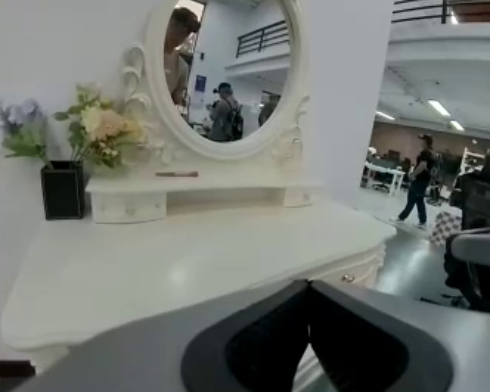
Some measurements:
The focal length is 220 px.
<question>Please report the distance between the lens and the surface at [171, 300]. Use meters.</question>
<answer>Approx. 0.361 m</answer>
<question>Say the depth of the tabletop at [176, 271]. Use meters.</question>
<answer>Approx. 0.425 m</answer>
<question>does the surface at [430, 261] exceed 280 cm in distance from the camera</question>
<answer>No</answer>
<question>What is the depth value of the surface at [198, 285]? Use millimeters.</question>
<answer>Approx. 400 mm</answer>
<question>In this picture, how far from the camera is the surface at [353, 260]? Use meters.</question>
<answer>Approx. 0.554 m</answer>
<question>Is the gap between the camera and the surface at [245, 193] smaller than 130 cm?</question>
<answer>Yes</answer>
